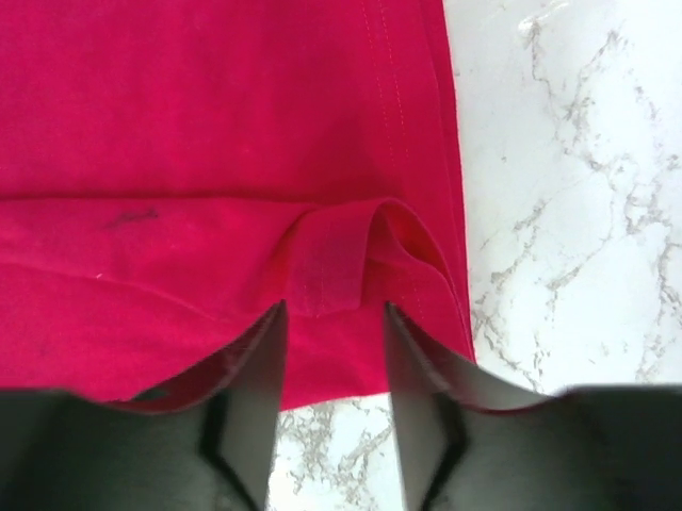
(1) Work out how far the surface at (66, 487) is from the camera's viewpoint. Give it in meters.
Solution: Around 0.035 meters.
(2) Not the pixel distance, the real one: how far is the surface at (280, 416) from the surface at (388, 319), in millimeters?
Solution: Roughly 95 millimeters in a straight line.
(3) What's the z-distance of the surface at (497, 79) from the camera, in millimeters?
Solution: Roughly 164 millimeters.
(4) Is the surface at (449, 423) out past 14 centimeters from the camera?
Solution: no
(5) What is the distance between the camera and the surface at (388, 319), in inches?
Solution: I'd say 5.2 inches.
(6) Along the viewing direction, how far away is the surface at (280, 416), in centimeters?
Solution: Its depth is about 19.7 centimeters.
